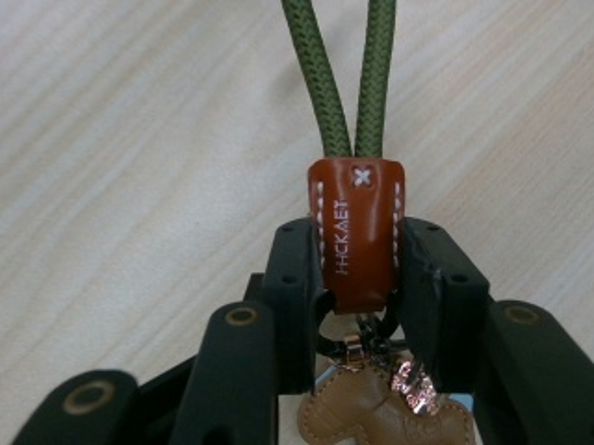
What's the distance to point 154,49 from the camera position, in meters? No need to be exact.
0.14
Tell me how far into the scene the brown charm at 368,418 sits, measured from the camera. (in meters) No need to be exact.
0.09
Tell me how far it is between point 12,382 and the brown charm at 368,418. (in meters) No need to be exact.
0.12
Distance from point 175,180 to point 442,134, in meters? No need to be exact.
0.09
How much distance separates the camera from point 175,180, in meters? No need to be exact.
0.14
